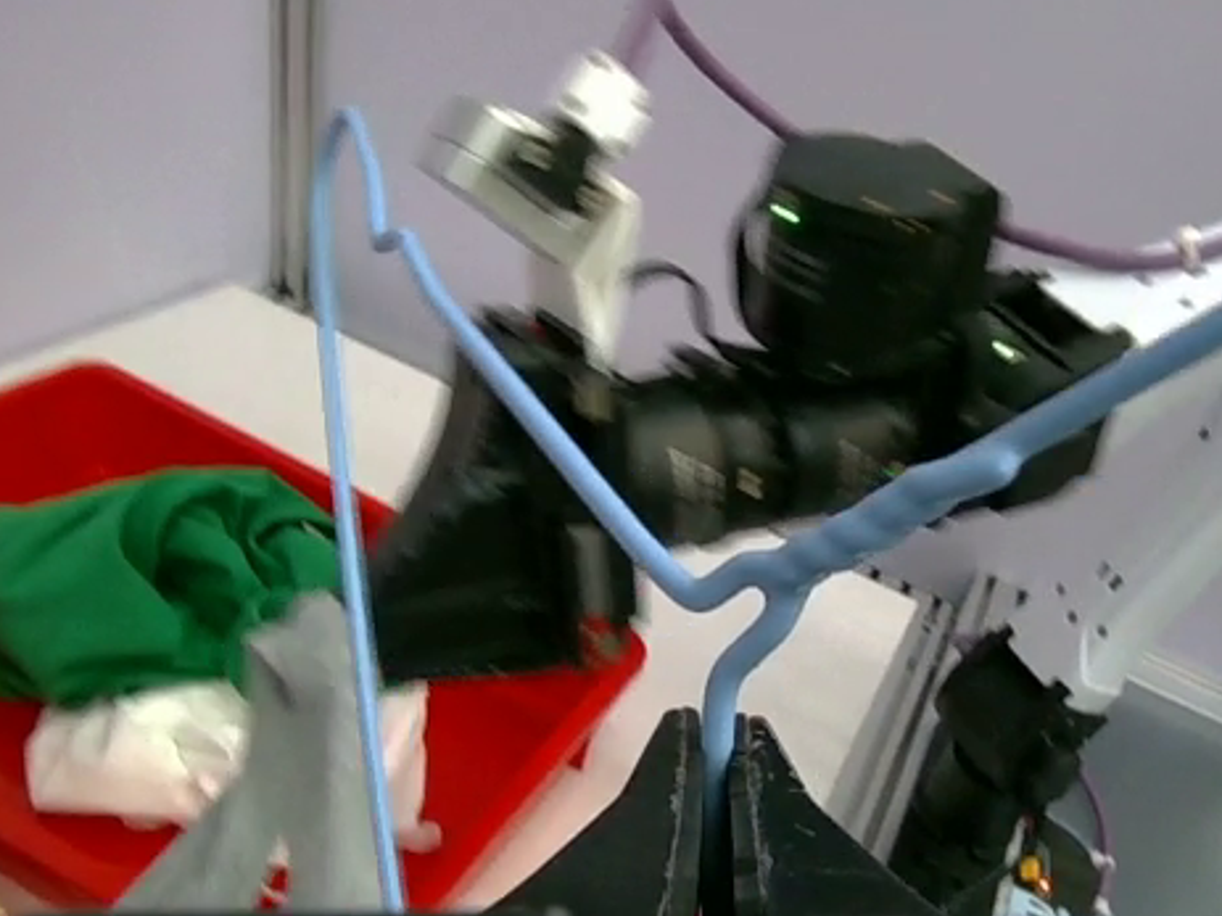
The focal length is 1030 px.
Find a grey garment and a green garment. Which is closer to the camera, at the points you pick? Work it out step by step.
Grey garment: pixel (299, 793), depth ≈ 28.1 cm
Green garment: pixel (112, 589), depth ≈ 51.1 cm
Depths: 28.1 < 51.1
Answer: grey garment
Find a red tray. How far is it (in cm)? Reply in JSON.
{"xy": [77, 428], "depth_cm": 67.9}
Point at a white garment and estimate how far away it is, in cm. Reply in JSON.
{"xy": [146, 758], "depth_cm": 50.4}
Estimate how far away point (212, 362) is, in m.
0.850
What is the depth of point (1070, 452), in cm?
35.7
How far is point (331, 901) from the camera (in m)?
0.265
